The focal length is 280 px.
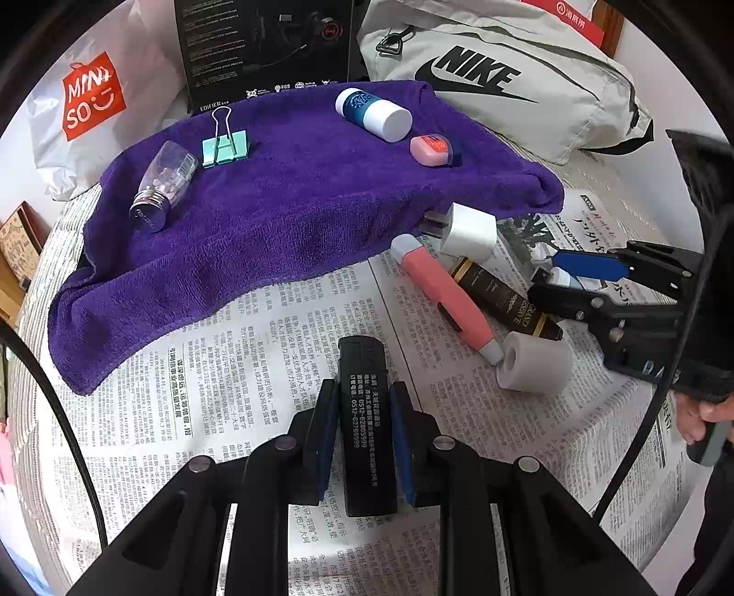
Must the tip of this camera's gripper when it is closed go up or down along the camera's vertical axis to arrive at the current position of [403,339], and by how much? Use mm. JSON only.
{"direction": "up", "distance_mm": 24}

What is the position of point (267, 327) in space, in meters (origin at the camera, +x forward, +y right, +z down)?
(0.138, -0.049, 0.005)

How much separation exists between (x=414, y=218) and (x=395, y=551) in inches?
6.62

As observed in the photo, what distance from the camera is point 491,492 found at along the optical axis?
64 mm

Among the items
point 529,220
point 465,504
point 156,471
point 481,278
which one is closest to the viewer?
point 465,504

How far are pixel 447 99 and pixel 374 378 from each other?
334mm

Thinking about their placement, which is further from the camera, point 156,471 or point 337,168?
point 337,168

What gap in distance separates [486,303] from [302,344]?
0.099 m

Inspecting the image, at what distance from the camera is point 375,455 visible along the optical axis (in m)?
0.101

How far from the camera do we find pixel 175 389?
0.391ft

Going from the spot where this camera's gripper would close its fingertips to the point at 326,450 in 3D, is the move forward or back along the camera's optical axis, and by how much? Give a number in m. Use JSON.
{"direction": "back", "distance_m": 0.048}

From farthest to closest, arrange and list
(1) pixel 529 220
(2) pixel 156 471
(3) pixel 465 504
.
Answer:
(1) pixel 529 220 > (2) pixel 156 471 > (3) pixel 465 504

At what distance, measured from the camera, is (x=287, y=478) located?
6.9 centimetres

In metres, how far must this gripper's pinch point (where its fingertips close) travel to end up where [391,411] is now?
0.026

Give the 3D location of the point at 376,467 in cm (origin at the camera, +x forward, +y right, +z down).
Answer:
(9.8, 0.5, 5.8)

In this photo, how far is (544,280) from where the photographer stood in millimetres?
142

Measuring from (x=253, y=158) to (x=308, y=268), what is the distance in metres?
0.136

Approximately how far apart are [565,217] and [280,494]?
0.924 ft

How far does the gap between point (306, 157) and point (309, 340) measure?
0.156 meters

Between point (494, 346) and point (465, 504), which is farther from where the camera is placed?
point (494, 346)

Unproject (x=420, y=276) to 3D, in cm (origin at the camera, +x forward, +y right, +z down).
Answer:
(14.6, 3.1, -2.2)

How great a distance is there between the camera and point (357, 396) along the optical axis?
11.3 centimetres

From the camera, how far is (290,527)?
0.092 meters

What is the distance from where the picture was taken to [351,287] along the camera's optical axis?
0.151 metres

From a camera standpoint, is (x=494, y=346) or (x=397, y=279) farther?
(x=397, y=279)

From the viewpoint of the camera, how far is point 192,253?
11.3 cm

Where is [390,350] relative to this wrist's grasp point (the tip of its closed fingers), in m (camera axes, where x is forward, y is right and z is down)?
(0.006, 0.014, -0.019)
